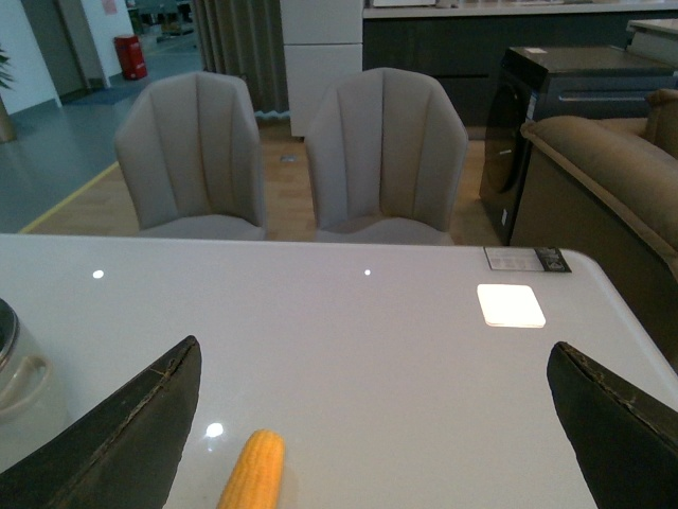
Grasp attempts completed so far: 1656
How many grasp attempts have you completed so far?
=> 1656 grasp attempts
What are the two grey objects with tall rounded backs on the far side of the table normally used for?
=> They are chairs, normally used for sitting on.
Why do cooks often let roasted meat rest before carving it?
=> Resting helps the meat keep its juices when it is cut.
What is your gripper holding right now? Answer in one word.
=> Nothing
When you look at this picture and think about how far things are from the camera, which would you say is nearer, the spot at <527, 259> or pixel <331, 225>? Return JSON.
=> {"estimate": "spot at <527, 259>"}
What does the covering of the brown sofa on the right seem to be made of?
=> It seems to be covered in a soft fabric or leather-like material.
